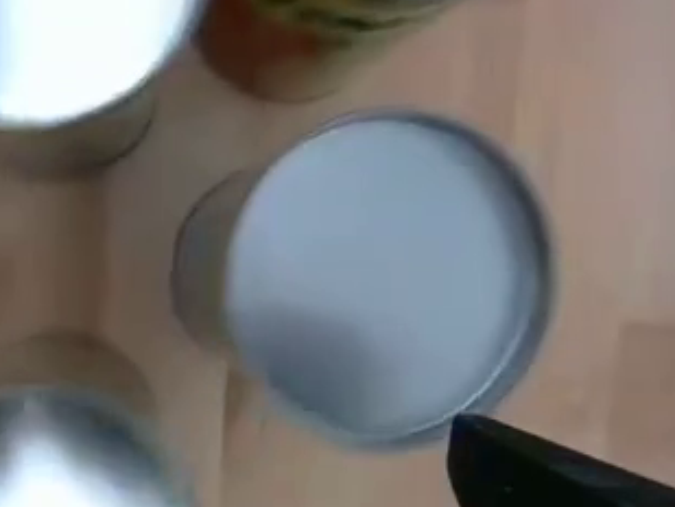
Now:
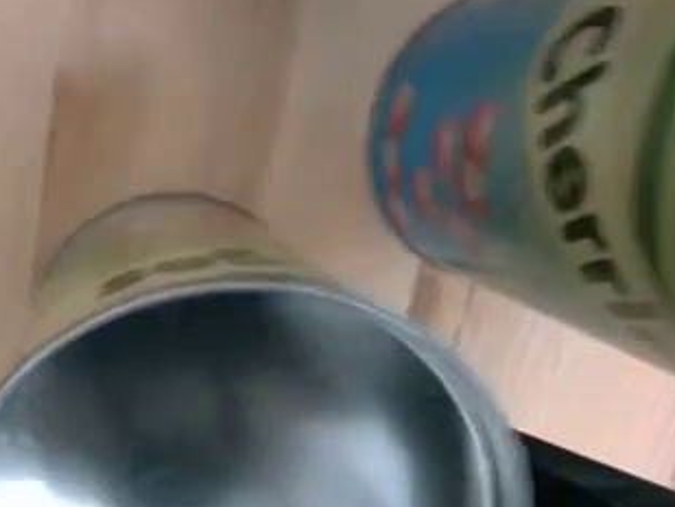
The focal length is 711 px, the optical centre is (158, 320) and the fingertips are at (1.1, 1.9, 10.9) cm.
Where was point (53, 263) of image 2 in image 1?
out of view
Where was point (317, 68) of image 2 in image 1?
[127, 241]
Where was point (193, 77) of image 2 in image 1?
[42, 259]
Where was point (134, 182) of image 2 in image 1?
[9, 335]
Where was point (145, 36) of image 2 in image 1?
[5, 236]
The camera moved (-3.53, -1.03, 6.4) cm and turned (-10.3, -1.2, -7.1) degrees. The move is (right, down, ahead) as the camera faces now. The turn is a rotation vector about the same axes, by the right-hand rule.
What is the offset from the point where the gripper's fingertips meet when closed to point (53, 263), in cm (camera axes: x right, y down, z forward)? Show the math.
Match in image 1: out of view, so can't triangulate
Estimated depth ≈ 16.0 cm
Right of the camera = (x - centre x) · depth / focal length = (53 - 158) · 16.0 / 711 = -2.4 cm
Down from the camera = (y - centre y) · depth / focal length = (263 - 320) · 16.0 / 711 = -1.3 cm
From the fingertips = (right, down, depth) - fingertips = (-2.4, -1.3, 16.0) - (1.1, 1.9, 10.9) = (-3.5, -3.2, 5.1) cm
Between the fingers? no
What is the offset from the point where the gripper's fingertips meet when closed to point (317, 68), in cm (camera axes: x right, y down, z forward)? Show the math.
Match in image 1: (127, 241)
Lens distortion: small
Corrected for the turn = (127, 241) rotated by (10.3, 1.2, 7.1) degrees = (160, 105)
Parallax in x = 160 - 317 = -157 px
Pixels from centre = 160 - 158 = 2 px
Depth = (focal length · move right - pixels from centre · move ahead) / parallax = (711 · (-3.53) - 2 · 6.4) / (-157) = (-2509.83 - 12.8) / (-157) = -2522.63 / (-157) = 16.1 cm
Right of the camera = (x - centre x) · depth / focal length = (317 - 158) · 16.1 / 711 = 3.6 cm
Down from the camera = (y - centre y) · depth / focal length = (68 - 320) · 16.1 / 711 = -5.7 cm
From the fingertips = (right, down, depth) - fingertips = (3.6, -5.7, 16.1) - (1.1, 1.9, 10.9) = (2.5, -7.6, 5.2) cm
Between the fingers? no
